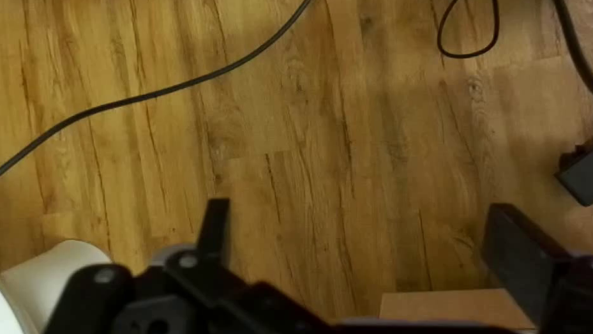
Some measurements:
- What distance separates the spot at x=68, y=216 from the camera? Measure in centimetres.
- The distance from the camera to the spot at x=68, y=216 is 110.5 cm.
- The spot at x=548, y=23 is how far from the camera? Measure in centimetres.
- The camera is separated from the spot at x=548, y=23 by 83.3 cm.
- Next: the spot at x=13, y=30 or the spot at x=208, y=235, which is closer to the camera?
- Between the spot at x=13, y=30 and the spot at x=208, y=235, the one more in the foreground is the spot at x=208, y=235.
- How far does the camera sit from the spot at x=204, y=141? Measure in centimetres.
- The range from the camera to the spot at x=204, y=141 is 100.4 cm.
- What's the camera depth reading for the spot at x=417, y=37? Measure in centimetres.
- The depth of the spot at x=417, y=37 is 88.5 cm.
